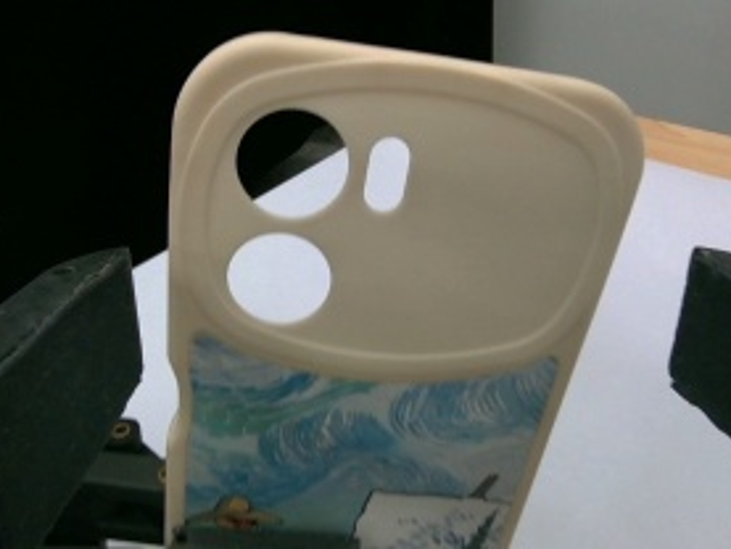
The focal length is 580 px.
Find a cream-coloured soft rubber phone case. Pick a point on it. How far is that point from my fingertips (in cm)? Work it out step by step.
Where the fingertips would meet: at (397, 264), depth ≈ 11.2 cm
Cream-coloured soft rubber phone case: at (368, 415), depth ≈ 9.7 cm
Forward = object depth - fingertip depth = 9.7 - 11.2 = -1.5 cm
Right of the fingertips ≈ -0.6 cm
Down from the fingertips ≈ 2.5 cm
Straight-line distance = √(forward² + right² + down²) = √((-1.5)² + (-0.6)² + 2.5²) = 3.0 cm
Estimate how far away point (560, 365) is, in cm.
9.6
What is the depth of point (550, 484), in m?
0.244
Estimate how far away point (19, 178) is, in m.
0.876
